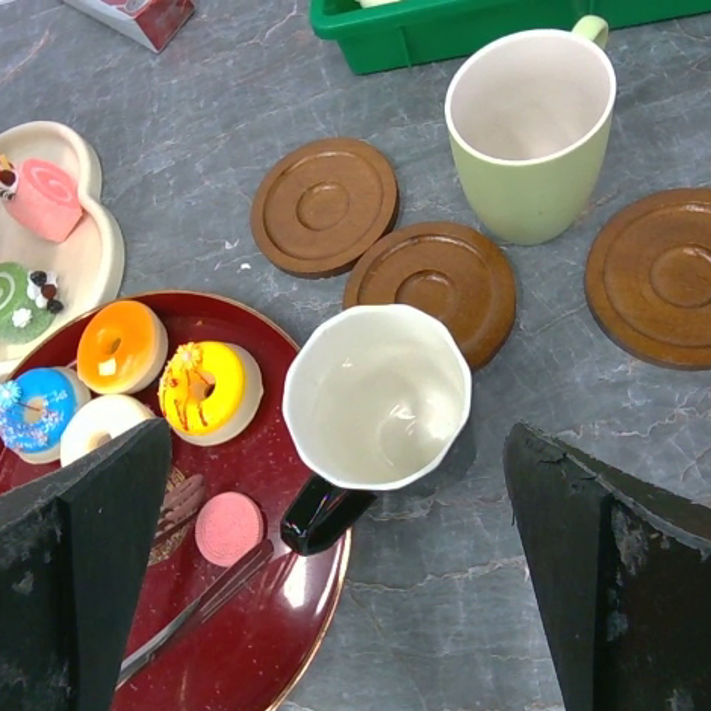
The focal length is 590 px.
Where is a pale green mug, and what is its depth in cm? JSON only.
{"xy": [531, 99], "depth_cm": 33.5}
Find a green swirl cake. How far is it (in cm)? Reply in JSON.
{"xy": [17, 309], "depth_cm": 44.2}
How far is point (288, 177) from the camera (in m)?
0.439
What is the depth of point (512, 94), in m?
0.332
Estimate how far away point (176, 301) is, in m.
0.417
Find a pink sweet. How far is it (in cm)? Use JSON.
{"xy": [44, 204], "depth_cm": 47.0}
